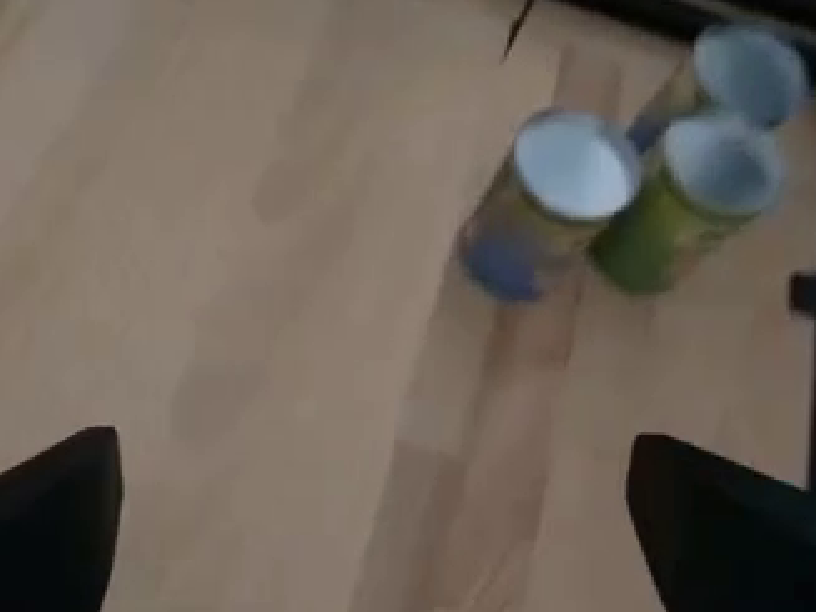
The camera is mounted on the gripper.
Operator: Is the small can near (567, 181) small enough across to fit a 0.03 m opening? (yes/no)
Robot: no
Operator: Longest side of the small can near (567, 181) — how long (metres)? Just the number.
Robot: 0.112
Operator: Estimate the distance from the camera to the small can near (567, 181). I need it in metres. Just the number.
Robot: 0.407
